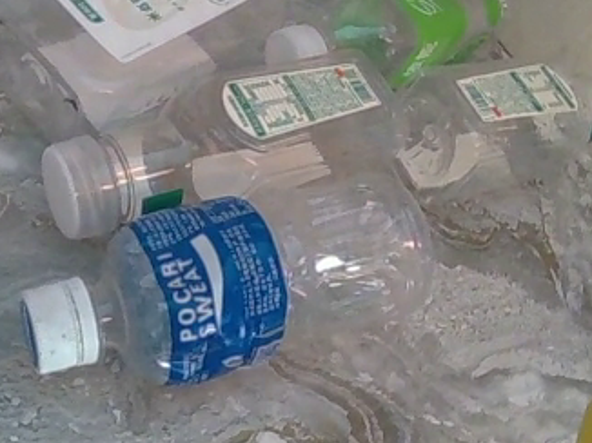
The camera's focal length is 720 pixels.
> Which of the two, the blue-label bottle located at column 207, row 287 or the white-capped bottle located at column 173, row 162, is farther from the gripper's fingertips right now?
the white-capped bottle
> With respect to the image's vertical axis, is the green-label bottle located at column 416, row 19 displaced down or up from the white-capped bottle located at column 173, row 162?
up
> If the green-label bottle located at column 416, row 19 were picked up and set down at the white-capped bottle located at column 173, row 162, which way would it have moved across the image: left or right?
left
